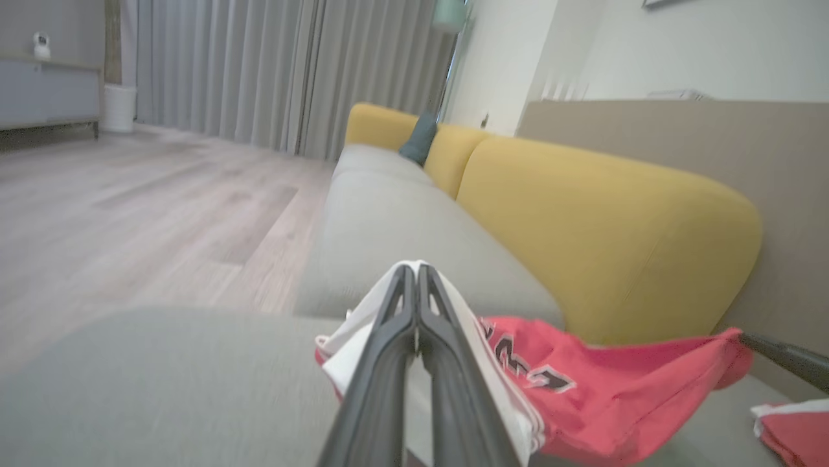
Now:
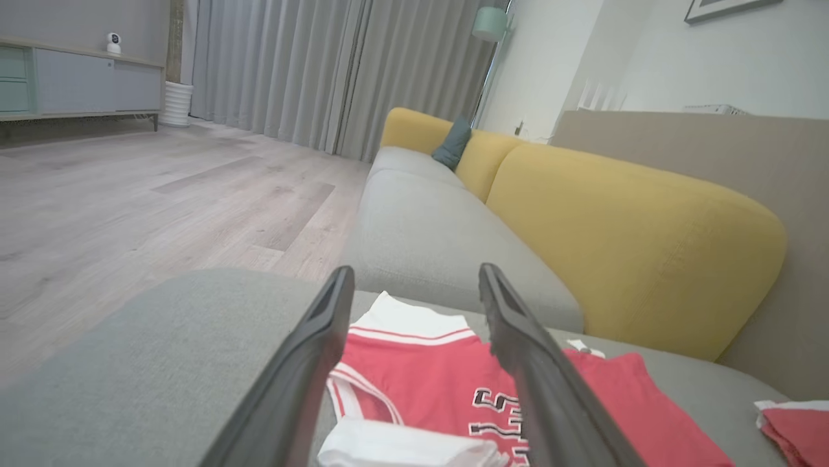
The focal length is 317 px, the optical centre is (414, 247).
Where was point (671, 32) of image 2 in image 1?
[630, 20]
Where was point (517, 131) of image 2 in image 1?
[483, 124]
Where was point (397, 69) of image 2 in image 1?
[357, 63]
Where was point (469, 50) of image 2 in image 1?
[430, 43]
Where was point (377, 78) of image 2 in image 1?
[338, 74]
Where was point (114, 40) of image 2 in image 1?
[41, 42]
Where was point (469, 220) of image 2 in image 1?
[440, 220]
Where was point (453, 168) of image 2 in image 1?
[421, 165]
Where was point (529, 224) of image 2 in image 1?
[501, 220]
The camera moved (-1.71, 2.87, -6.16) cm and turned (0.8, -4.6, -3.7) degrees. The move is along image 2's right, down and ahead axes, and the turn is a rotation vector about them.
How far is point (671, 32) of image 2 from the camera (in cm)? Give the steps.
In image 1: (630, 20)
Lens distortion: too large to triangulate
Estimated depth ≈ 141.5 cm
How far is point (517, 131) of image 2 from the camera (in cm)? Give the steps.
In image 1: (483, 124)
Lens distortion: small
With the camera's turn undone = (483, 124) rotated by (-0.8, 4.6, 3.7) degrees = (518, 132)
Shift in x = 518 − 517 = 1 px, too small to triangulate
Estimated depth ≈ 233.0 cm
